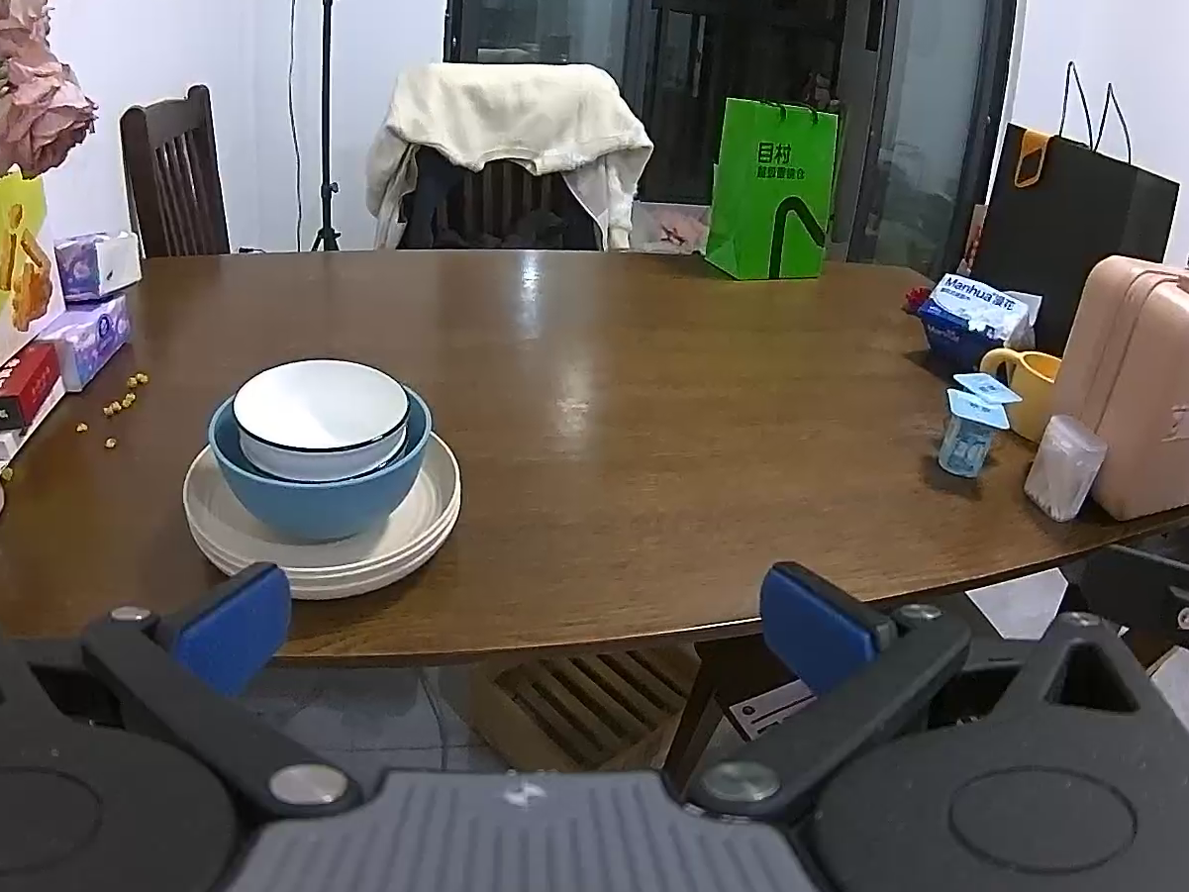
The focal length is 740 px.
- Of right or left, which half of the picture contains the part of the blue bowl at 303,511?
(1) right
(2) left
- (2) left
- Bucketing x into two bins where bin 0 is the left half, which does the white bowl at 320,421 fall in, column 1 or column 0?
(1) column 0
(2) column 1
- (1) column 0
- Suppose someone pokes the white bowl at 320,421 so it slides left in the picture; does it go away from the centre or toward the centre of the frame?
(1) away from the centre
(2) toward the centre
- (1) away from the centre
